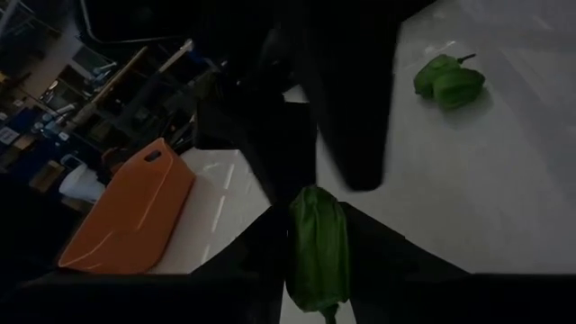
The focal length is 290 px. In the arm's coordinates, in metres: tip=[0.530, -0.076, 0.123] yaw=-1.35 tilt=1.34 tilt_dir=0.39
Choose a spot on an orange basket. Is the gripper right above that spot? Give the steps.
Orange basket: at (117, 246)
Going straight down, the gripper lands: below the picture
Offset right in the picture ≈ -0.304 m
Offset up in the picture ≈ 0.147 m
Picture right, in the arm's axes = (cos(yaw), sin(yaw)) = (cos(-1.35), sin(-1.35)) = (0.219, -0.976)
Picture up, in the arm's axes = (-sin(yaw), cos(yaw)) = (0.976, 0.219)
Move = offset right × picture right + offset up × picture up = -0.304 × (0.219, -0.976) + 0.147 × (0.976, 0.219) = (0.077, 0.329) m
Goal = tip + move = (0.530, -0.076) + (0.077, 0.329) = (0.607, 0.253) m
Distance to move = √(0.077² + 0.329²) = 0.338 m
Lined up (within 0.02 m)? 0.338 ≥ 0.02, so no
